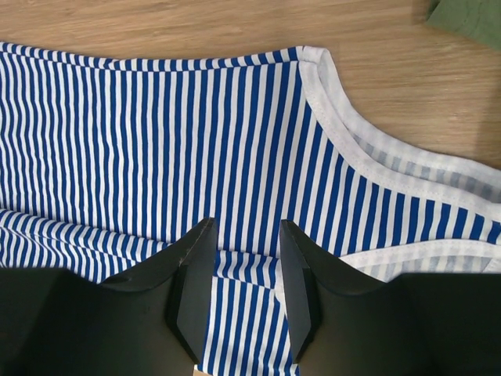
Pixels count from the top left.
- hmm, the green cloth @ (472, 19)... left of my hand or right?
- Right.
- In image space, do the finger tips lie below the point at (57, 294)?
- No.
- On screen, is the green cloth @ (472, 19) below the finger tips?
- No.
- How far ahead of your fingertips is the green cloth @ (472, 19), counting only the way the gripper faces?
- 9 cm.
